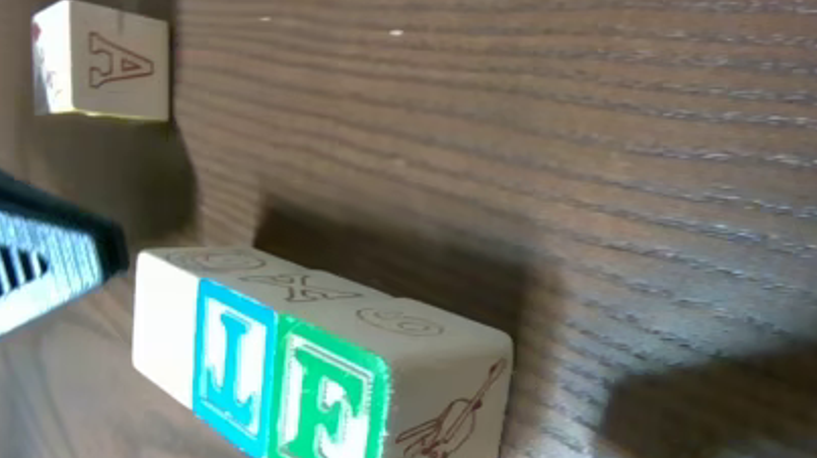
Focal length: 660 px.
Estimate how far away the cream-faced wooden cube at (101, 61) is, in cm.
18.5
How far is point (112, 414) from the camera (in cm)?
24.7
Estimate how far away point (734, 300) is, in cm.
9.1
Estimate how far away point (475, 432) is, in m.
0.113
